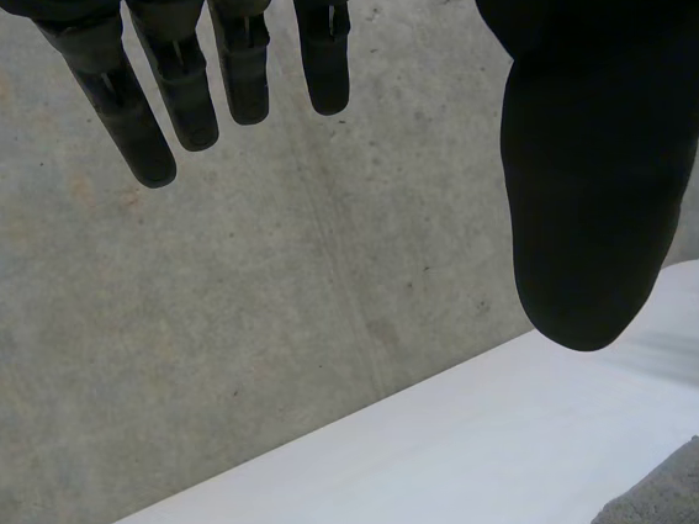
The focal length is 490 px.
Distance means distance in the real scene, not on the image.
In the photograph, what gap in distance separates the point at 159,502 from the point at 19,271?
0.366 m

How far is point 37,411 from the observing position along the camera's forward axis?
0.617 m

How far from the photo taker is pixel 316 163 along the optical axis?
0.729 metres

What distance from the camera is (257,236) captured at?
0.703 m

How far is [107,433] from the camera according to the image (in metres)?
0.643

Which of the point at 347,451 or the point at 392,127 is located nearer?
the point at 347,451

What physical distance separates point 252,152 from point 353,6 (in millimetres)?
279

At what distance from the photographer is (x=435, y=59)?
0.787m

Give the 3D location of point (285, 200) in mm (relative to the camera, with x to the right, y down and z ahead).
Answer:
(-95, -91, 715)

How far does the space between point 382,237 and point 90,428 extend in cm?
49.8

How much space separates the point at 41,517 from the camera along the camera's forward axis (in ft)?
2.030

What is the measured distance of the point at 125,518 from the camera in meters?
0.646

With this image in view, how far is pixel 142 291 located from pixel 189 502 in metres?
0.291

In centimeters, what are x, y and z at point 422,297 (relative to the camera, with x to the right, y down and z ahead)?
(11.7, 5.8, 78.4)

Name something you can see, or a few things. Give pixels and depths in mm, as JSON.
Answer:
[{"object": "towel", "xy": [665, 512], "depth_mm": 327}]

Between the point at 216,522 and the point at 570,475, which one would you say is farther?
the point at 216,522

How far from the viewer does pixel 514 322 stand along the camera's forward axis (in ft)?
2.751

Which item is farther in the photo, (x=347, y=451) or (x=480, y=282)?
(x=480, y=282)
